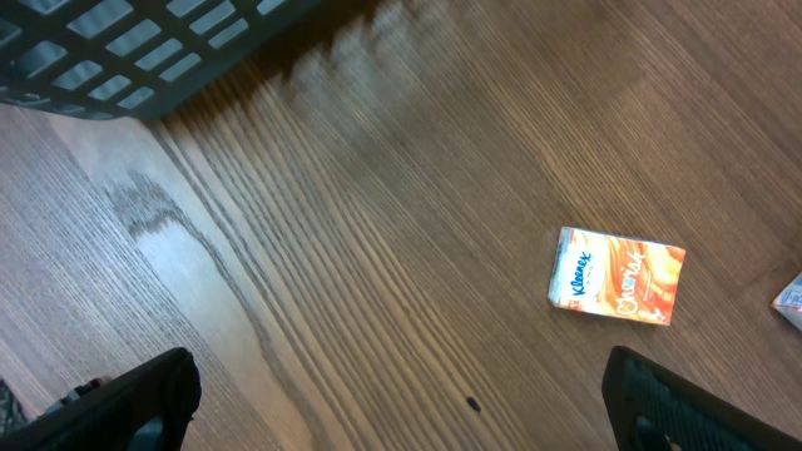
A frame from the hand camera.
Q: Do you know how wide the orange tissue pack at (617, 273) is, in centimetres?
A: 4.9 cm
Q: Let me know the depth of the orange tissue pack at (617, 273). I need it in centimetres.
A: 25.5 cm
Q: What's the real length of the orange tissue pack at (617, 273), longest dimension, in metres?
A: 0.073 m
